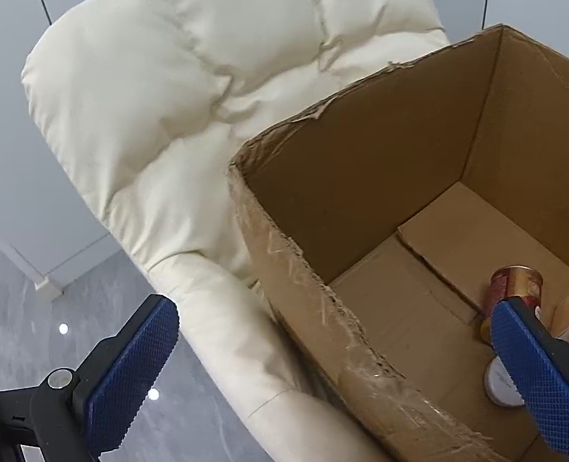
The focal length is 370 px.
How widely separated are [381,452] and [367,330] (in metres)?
0.15

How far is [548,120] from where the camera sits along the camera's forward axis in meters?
0.28

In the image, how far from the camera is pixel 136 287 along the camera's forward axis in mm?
960

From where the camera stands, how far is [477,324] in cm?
32.8

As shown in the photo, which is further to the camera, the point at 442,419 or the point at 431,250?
the point at 431,250

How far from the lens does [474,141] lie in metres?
0.38

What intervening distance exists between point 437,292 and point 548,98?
22.5 cm

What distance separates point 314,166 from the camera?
0.786ft

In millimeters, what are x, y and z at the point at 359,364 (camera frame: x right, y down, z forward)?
(28, 54, 140)

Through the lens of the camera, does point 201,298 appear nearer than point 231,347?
No

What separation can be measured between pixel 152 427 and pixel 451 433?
32.71 inches

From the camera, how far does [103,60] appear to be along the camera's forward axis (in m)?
0.27

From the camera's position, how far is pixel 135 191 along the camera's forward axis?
12.12 inches

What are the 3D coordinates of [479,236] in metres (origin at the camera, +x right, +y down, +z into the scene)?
(0.220, 0.010, 0.383)

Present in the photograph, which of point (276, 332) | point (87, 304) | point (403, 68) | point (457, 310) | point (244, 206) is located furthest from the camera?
point (87, 304)

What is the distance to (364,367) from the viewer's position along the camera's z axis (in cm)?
13.5

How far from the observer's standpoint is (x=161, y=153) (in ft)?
1.06

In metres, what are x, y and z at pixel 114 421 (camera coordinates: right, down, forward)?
(-0.041, 0.045, 0.073)

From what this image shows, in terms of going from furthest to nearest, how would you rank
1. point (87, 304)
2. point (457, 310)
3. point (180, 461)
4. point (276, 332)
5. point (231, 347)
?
1. point (87, 304)
2. point (180, 461)
3. point (457, 310)
4. point (276, 332)
5. point (231, 347)

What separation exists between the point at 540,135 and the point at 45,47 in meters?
0.48

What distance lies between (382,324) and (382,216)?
0.350ft

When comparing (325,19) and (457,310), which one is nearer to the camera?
(457,310)

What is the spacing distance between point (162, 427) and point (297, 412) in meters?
0.69
